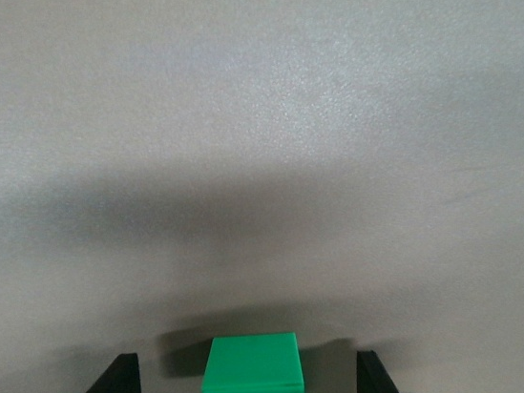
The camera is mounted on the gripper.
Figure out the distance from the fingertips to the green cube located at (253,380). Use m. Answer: 0.039
